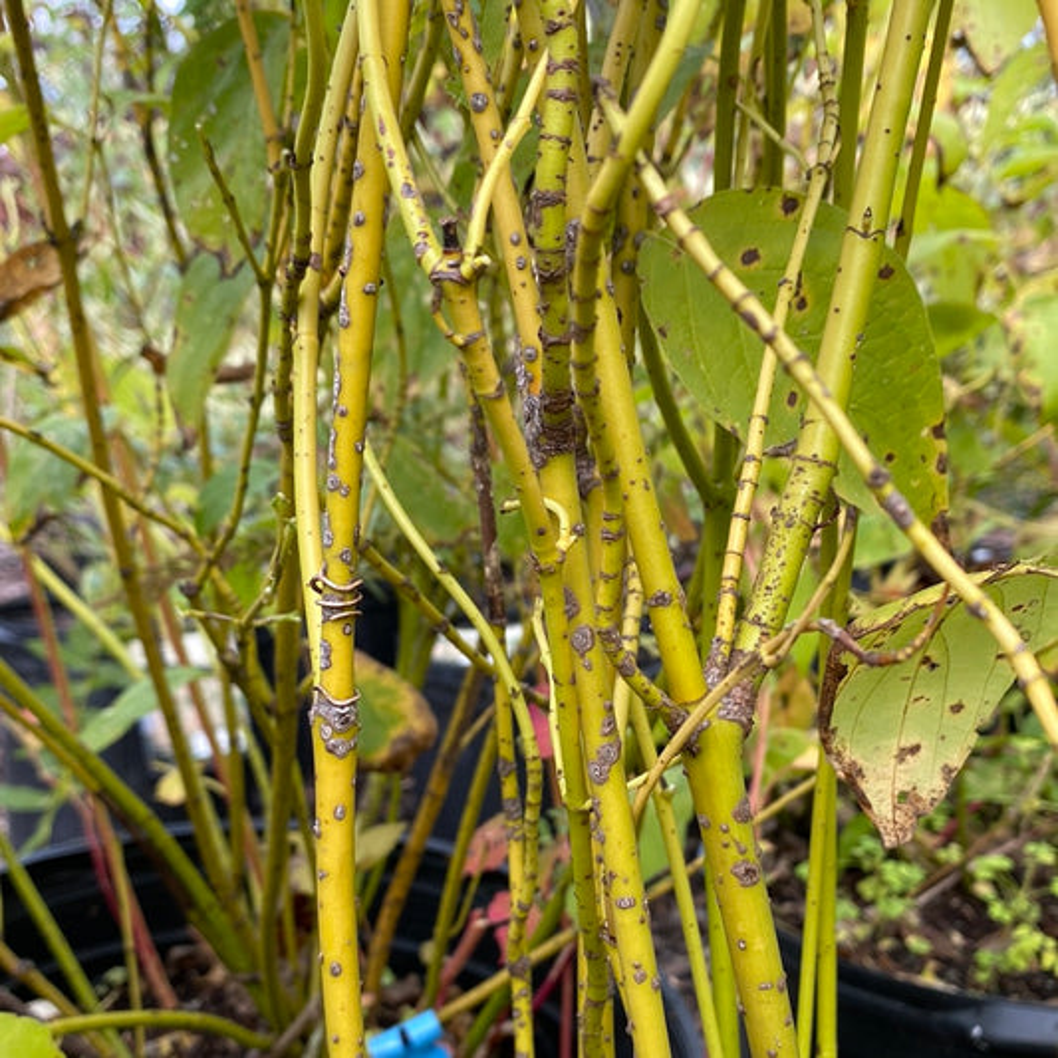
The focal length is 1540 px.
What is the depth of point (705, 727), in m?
0.27
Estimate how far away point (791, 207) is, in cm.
29.9
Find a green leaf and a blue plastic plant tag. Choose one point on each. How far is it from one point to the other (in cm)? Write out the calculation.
Green leaf: pixel (737, 350), depth ~ 30.2 cm
Blue plastic plant tag: pixel (409, 1039), depth ~ 38.2 cm
Gap in the image plane ~ 17.6 cm
Depth gap = 38.2 - 30.2 = 8.0 cm
Distance = sqrt(gap in the image plane**2 + depth gap**2) = sqrt(17.6**2 + 8.0**2) = 19.3 cm
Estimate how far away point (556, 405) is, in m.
0.26
